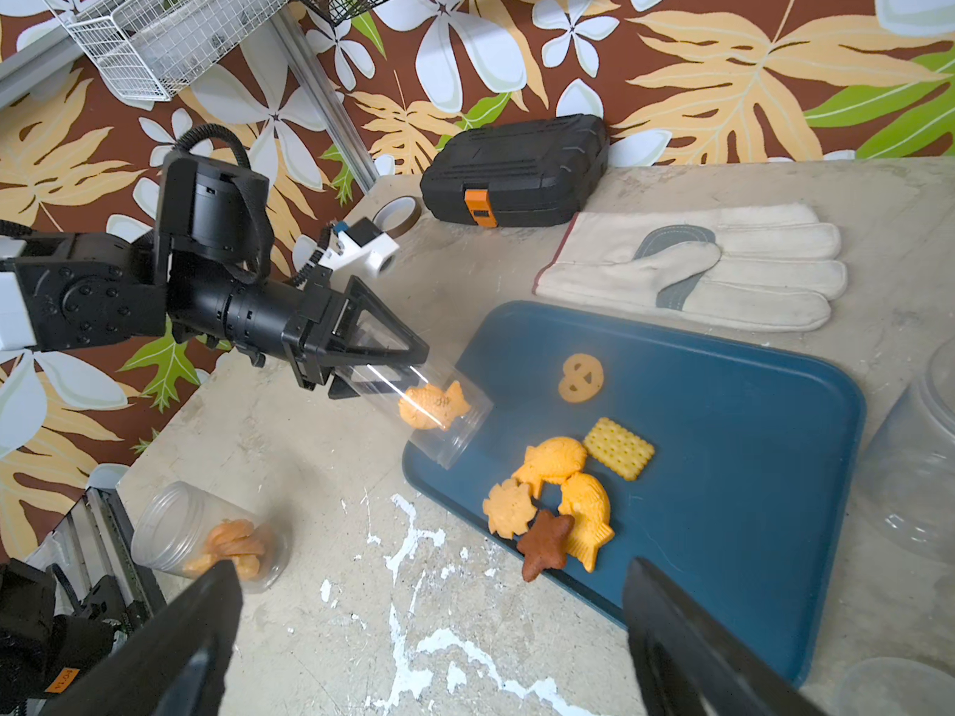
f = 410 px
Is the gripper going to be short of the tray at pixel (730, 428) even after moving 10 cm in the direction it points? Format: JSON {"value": true}
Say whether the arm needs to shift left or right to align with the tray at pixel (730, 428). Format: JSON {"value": "right"}
